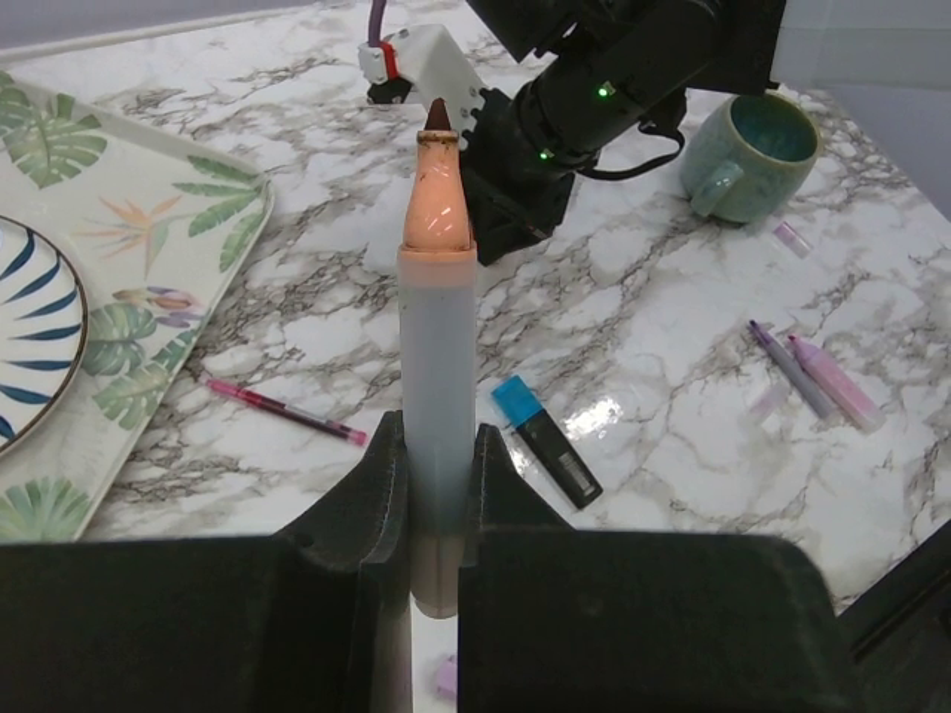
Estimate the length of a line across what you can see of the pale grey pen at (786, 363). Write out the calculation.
Physical size ≈ 10.0 cm
Endpoints: (751, 321), (829, 414)
Size in the image = √((829 - 751)² + (414 - 321)²) = 121 px
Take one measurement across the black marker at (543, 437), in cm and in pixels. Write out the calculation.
Physical size ≈ 10.5 cm
Endpoints: (502, 383), (592, 501)
Size in the image = √((592 - 502)² + (501 - 383)²) = 148 px
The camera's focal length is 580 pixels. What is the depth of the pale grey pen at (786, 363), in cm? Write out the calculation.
Depth = focal length × physical size / size in the image = 580 × 10.0 / 121 = 47.9 cm
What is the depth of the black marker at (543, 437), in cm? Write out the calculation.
Depth = focal length × physical size / size in the image = 580 × 10.5 / 148 = 41.1 cm
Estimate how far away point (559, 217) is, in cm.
40.8
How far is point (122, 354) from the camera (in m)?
0.393
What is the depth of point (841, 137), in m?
0.655
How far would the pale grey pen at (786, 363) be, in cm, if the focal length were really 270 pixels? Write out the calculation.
Depth = focal length × physical size / size in the image = 270 × 10.0 / 121 = 22.3 cm
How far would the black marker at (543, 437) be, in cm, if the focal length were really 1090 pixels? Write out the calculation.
Depth = focal length × physical size / size in the image = 1090 × 10.5 / 148 = 77.3 cm
